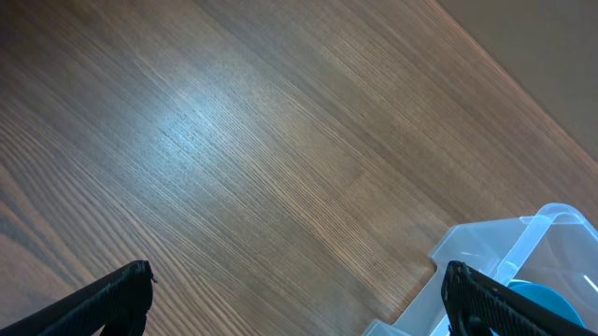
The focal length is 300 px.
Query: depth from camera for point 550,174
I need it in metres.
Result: 0.439 m
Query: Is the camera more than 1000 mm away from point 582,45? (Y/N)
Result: N
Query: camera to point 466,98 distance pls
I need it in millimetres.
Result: 433 mm
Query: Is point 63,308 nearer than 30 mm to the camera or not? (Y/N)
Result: N
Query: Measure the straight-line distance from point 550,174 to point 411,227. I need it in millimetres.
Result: 241 mm
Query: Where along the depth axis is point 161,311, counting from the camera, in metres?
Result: 0.318 m
